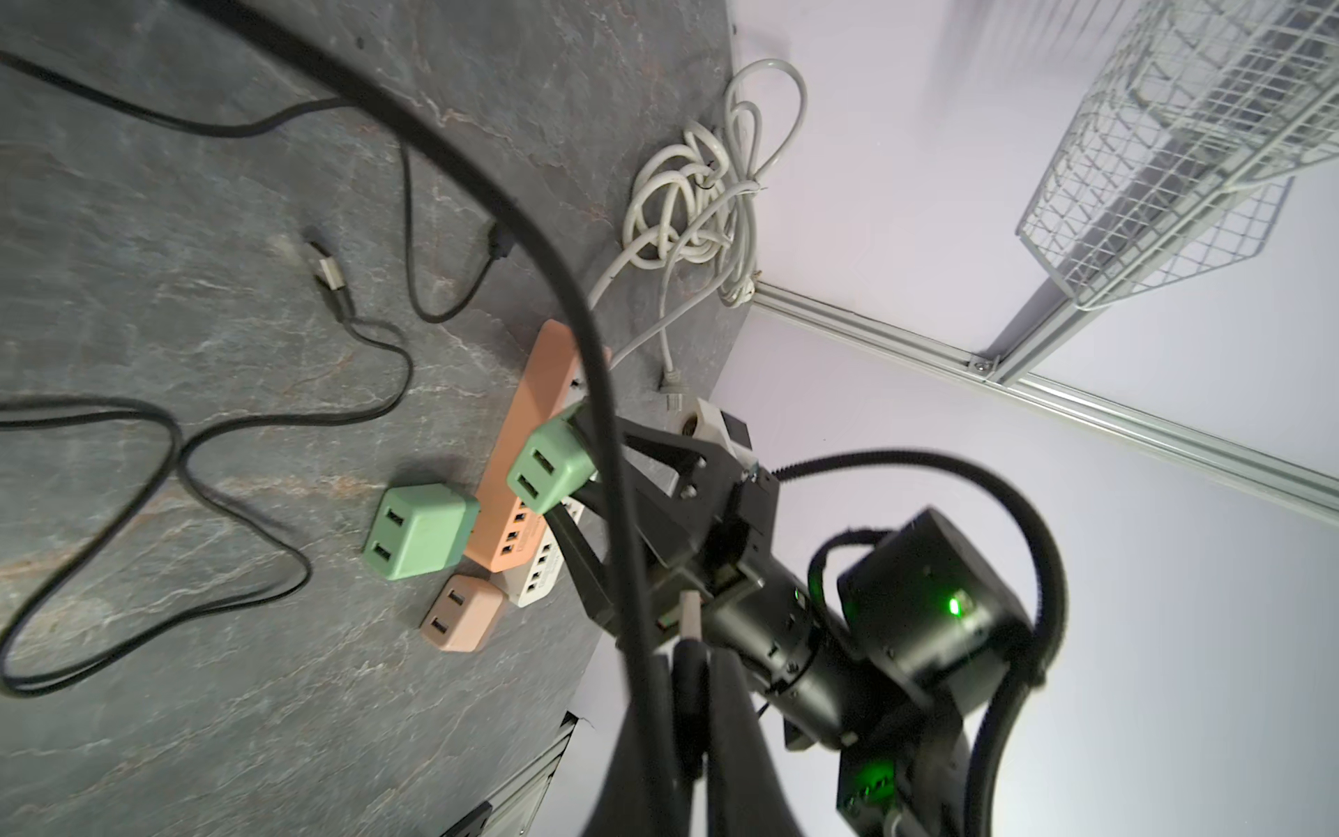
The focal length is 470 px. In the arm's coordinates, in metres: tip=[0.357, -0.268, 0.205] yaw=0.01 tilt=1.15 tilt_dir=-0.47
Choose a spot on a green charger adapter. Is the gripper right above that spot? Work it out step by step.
Green charger adapter: at (549, 469)
Where the gripper would land: (146, 367)
Gap right in the image ≈ 0.055 m
Gap up in the image ≈ -0.067 m
Image right, in the arm's axes = (cos(yaw), sin(yaw)) = (cos(0.01), sin(0.01)) = (1.000, 0.010)
Image up, in the arm's axes = (-sin(yaw), cos(yaw)) = (-0.010, 1.000)
Move = gap right · image right + gap up · image up = 0.055 · (1.000, 0.010) + (-0.067) · (-0.010, 1.000) = (0.056, -0.066) m
Goal = tip + move = (0.357, -0.268) + (0.056, -0.066) = (0.413, -0.334) m
Distance to move = √(0.056² + (-0.066)²) = 0.087 m
Lined up (within 0.02 m)? 0.087 ≥ 0.02, so no
